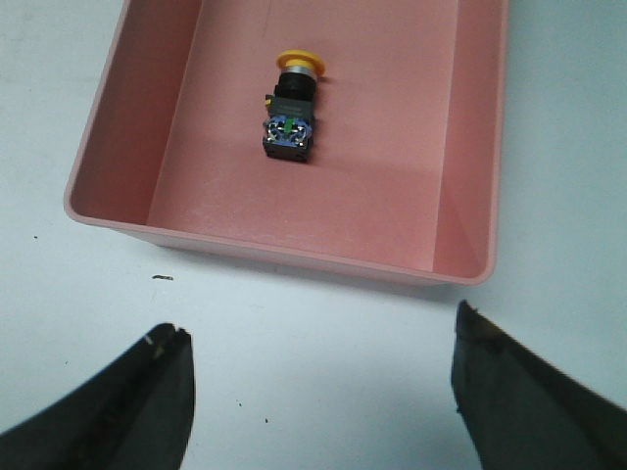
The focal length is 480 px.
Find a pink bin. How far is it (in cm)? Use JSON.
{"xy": [390, 201], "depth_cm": 37.0}
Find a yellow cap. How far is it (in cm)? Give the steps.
Location: (290, 58)
Edge pixels: (278, 56), (324, 65)
Apparent span = √((324 - 278)² + (65 - 56)²) = 47 px
True span ≈ 3.6 cm
Distance from the camera = focal length × true span / apparent span = 480 × 3.6 / 47 = 36.8 cm
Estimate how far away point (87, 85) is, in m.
0.398
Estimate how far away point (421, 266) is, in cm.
35.8
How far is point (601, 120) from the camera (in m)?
0.389
